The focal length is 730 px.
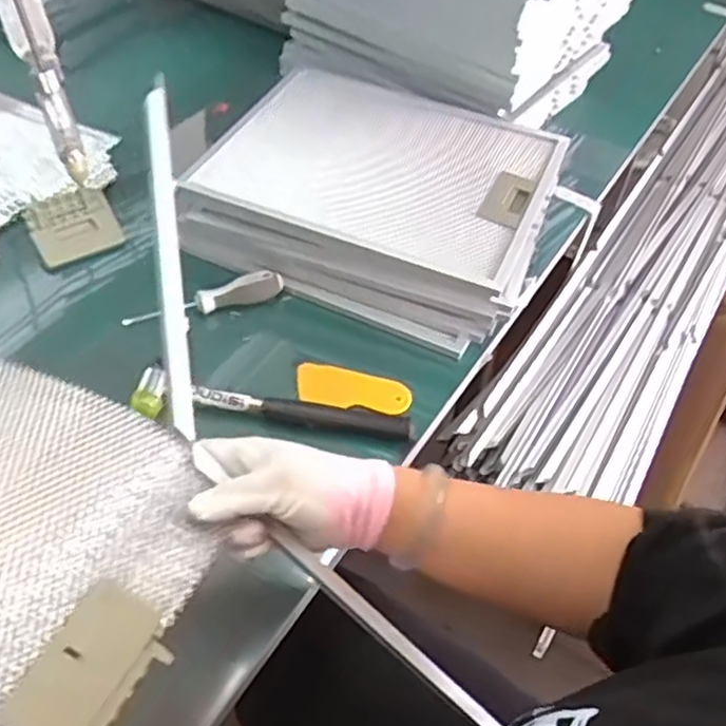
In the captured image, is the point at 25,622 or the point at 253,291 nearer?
the point at 25,622

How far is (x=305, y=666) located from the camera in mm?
664

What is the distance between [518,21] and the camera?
769mm

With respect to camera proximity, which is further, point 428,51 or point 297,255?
point 428,51

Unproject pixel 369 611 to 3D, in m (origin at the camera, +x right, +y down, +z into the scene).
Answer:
(0.005, 0.171, 0.492)

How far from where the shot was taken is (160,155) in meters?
0.530

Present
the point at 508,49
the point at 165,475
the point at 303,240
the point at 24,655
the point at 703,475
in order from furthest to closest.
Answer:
1. the point at 703,475
2. the point at 508,49
3. the point at 303,240
4. the point at 165,475
5. the point at 24,655

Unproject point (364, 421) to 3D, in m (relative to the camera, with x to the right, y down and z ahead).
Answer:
(0.001, 0.052, 0.639)

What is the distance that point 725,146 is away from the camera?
1104mm

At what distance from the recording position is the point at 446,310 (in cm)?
70.4

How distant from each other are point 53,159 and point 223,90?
1.773 ft

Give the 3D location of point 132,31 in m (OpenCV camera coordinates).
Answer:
(-0.391, -0.560, 1.270)

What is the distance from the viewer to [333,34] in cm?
95.4

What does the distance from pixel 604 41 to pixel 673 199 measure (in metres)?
0.230

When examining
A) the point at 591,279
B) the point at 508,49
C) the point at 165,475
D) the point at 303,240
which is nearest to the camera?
the point at 165,475

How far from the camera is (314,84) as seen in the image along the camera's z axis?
91.3 centimetres

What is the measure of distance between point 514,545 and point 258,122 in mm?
717

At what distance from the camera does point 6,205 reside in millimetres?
779

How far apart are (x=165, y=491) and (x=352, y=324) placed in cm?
34.9

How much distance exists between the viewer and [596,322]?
940 mm

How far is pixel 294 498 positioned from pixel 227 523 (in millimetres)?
46

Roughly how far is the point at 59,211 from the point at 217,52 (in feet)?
1.897

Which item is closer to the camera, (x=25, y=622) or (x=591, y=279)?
(x=25, y=622)
